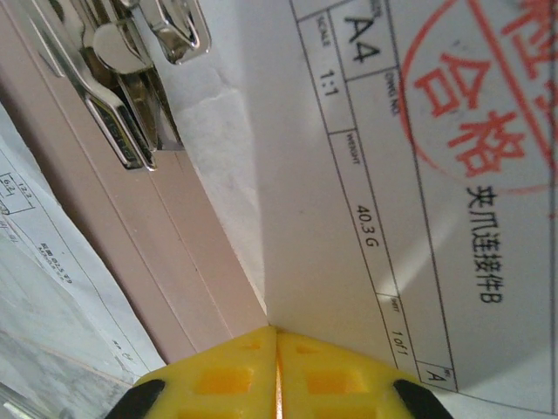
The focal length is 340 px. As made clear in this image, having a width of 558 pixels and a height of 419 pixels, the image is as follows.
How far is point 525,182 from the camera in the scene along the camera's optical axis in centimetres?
4.0

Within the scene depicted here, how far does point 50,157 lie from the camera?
3.75 inches

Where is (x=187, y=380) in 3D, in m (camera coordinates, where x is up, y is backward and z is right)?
(-0.032, -0.064, -0.017)

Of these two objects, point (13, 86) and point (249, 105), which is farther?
point (13, 86)

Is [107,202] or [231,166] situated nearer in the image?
[231,166]

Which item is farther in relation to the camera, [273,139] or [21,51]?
[21,51]

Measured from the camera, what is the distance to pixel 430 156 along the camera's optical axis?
4.3 cm

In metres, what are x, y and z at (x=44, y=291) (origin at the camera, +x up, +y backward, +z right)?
(-0.034, -0.149, -0.102)

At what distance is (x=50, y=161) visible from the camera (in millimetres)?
96

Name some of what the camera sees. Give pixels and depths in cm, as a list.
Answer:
- clip (131, 78): 6.2 cm
- sheet (375, 201): 5.1 cm

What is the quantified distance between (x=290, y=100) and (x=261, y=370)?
0.051 m

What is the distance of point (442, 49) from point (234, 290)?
8.1cm

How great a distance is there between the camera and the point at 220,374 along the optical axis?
0.231 ft

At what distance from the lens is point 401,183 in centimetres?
4.7

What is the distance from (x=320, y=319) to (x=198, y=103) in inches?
2.01

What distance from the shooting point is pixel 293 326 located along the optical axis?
8.3 cm

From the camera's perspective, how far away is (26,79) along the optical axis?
0.083m
